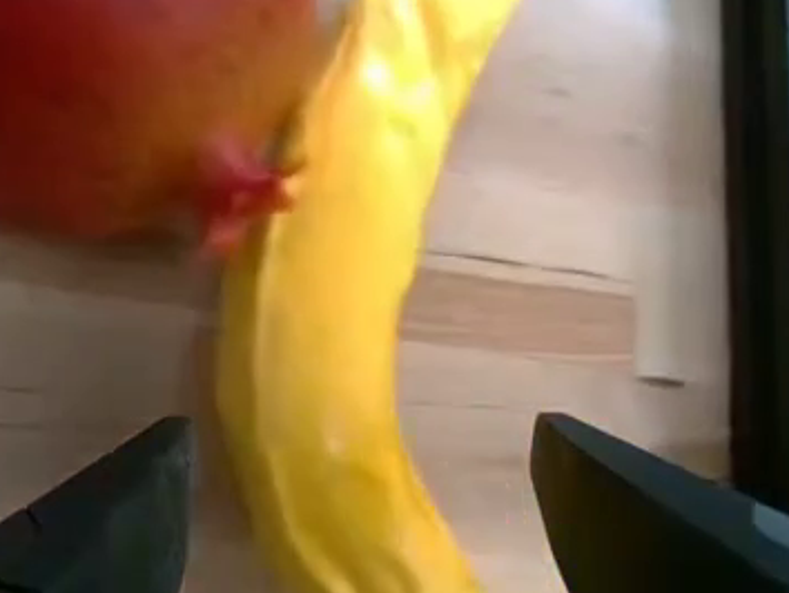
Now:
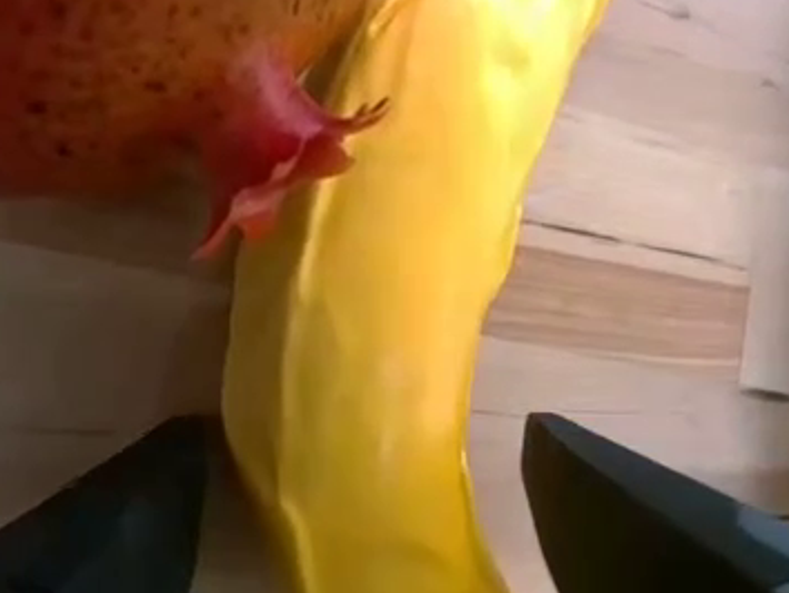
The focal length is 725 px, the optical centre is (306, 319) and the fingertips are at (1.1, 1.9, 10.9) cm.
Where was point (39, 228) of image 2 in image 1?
[71, 277]
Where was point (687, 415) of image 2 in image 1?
[597, 401]
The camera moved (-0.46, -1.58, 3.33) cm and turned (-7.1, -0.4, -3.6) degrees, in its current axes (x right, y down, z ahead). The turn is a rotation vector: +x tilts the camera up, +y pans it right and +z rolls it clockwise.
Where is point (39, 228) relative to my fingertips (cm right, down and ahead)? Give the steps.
Same point in image 1: (71, 277)
Lens distortion: small
With the camera's turn undone = (71, 277) rotated by (7.1, 0.4, 3.6) degrees = (79, 171)
Disparity in y = 171 - 228 = -57 px
Pixels from centre = 171 - 319 = -148 px
Depth = (focal length × move down - pixels from centre × move ahead) / disparity = (725 × (-1.58) - (-148) × 3.33) / (-57) = (-1145.5 - (-492.84)) / (-57) = -652.66 / (-57) = 11.5 cm
Right of the camera = (x - centre x) × depth / focal length = (39 - 306) × 11.5 / 725 = -4.2 cm
Down from the camera = (y - centre y) × depth / focal length = (228 - 319) × 11.5 / 725 = -1.4 cm
From the fingertips = (right, down, depth) - fingertips = (-4.2, -1.4, 11.5) - (1.1, 1.9, 10.9) = (-5.3, -3.3, 0.6) cm
Between the fingers? no
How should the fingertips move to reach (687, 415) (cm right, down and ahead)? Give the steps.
Same point in image 1: (597, 401)
Lens distortion: small
With the camera's turn undone = (597, 401) rotated by (7.1, 0.4, 3.6) degrees = (598, 329)
Disparity in x = 598 - 687 = -89 px
Pixels from centre = 598 - 306 = 292 px
Depth = (focal length × move right - pixels from centre × move ahead) / disparity = (725 × (-0.46) - 292 × 3.33) / (-89) = (-333.5 - 972.36) / (-89) = -1305.86 / (-89) = 14.7 cm
Right of the camera = (x - centre x) × depth / focal length = (687 - 306) × 14.7 / 725 = 7.7 cm
Down from the camera = (y - centre y) × depth / focal length = (415 - 319) × 14.7 / 725 = 1.9 cm
From the fingertips = (right, down, depth) - fingertips = (7.7, 1.9, 14.7) - (1.1, 1.9, 10.9) = (6.6, 0.0, 3.8) cm
Between the fingers? no
